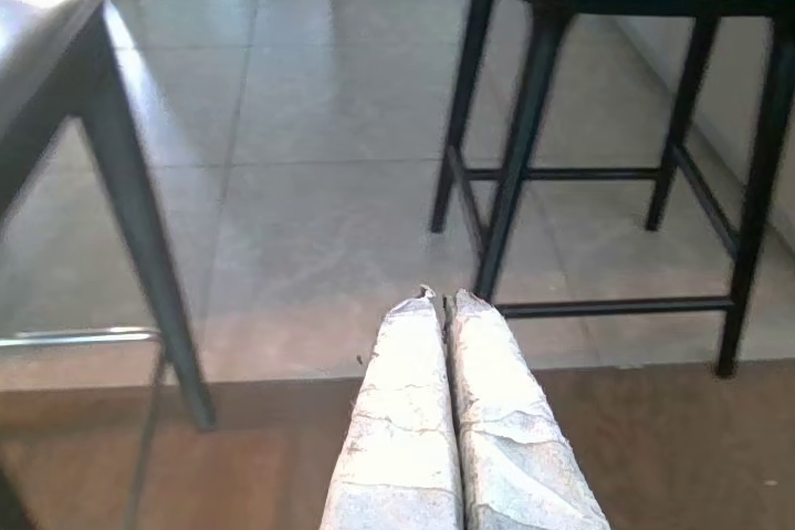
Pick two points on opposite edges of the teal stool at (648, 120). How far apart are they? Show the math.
True size ≈ 46.2 cm
Endpoints: (459, 68), (780, 157)
Size in the image = √((780 - 459)² + (157 - 68)²) = 333 px
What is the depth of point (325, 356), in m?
1.102
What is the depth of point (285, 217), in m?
1.358
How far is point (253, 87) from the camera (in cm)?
172.7
